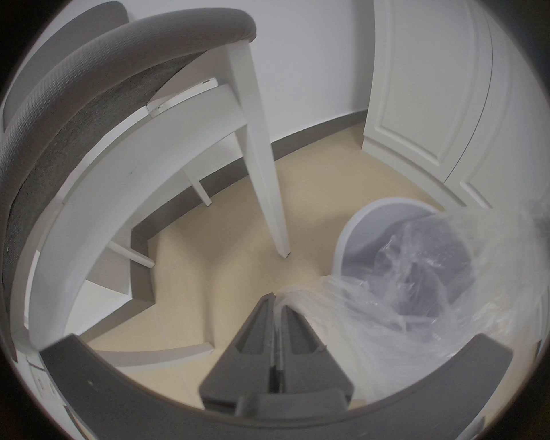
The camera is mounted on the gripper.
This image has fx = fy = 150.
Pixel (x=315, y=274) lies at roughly 14.2 inches from the camera.
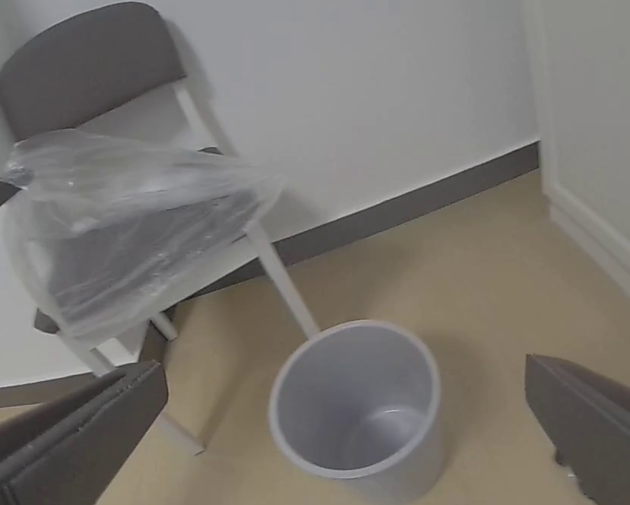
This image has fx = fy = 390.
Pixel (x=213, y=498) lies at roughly 27.4 inches from the camera.
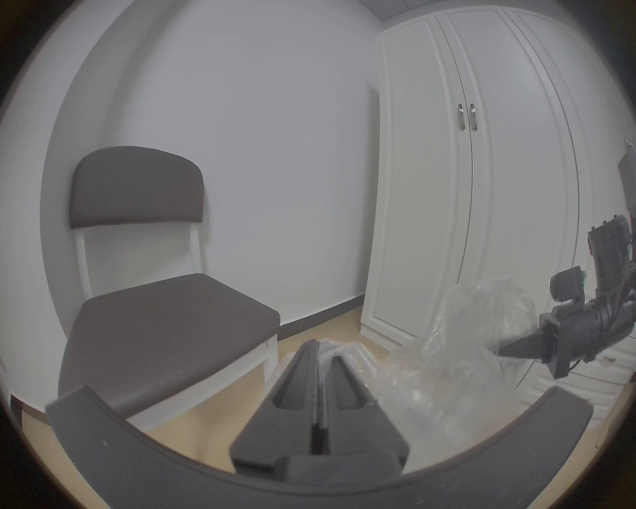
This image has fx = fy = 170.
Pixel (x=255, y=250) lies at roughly 25.8 inches from the camera.
